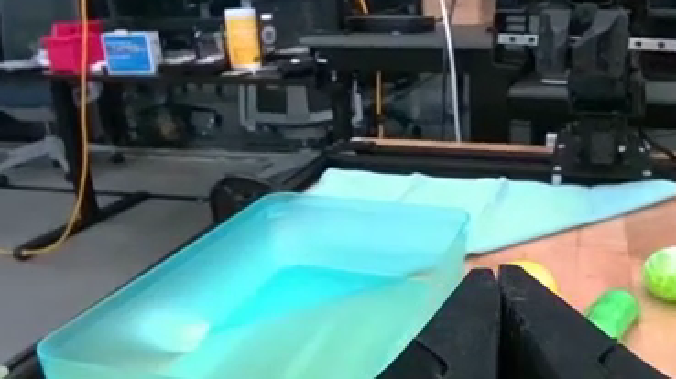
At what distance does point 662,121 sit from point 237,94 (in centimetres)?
318.4

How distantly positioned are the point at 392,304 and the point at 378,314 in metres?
0.017

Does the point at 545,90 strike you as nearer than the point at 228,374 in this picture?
No

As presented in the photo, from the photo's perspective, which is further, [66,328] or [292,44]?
[292,44]

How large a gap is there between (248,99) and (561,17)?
9.149ft

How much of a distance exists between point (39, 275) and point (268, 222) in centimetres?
230.0

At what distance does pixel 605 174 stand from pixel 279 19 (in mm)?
1949

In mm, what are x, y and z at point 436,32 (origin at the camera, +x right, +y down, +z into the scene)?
(196, -311, 1153)

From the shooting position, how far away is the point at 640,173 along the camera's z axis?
66.8 centimetres

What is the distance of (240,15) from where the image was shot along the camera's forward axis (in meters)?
2.244

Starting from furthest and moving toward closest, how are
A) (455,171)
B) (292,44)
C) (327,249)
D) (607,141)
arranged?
(292,44)
(455,171)
(607,141)
(327,249)

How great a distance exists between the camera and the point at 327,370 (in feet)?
1.327

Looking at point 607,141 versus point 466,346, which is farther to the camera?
point 607,141

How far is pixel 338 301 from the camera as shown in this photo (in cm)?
49.2

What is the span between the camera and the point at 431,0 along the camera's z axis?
1.228 metres

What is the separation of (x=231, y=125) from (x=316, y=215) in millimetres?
3430

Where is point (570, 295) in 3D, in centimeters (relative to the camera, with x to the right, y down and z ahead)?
(19.0, 8.7, 46.2)

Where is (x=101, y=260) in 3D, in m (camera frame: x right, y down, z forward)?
(-0.950, 0.293, 2.625)

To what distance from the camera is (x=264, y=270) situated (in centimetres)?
53.5

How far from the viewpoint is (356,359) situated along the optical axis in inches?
16.22

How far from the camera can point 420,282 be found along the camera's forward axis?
50.5cm

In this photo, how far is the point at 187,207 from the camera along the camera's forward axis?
3175mm

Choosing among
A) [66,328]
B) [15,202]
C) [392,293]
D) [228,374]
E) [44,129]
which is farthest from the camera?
[44,129]
